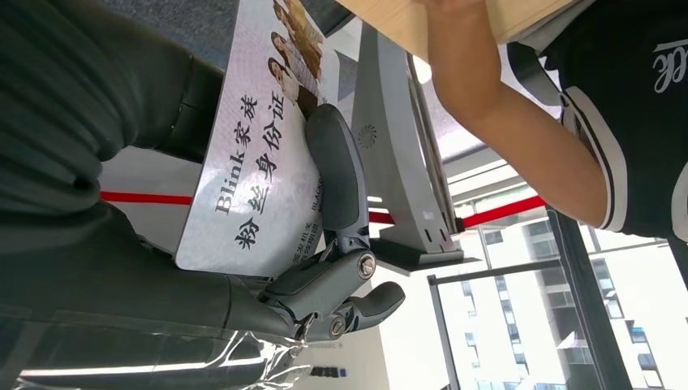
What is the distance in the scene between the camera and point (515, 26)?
493 millimetres

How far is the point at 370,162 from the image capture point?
56.09 inches

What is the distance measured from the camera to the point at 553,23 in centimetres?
70.0

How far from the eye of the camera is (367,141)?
1.448m
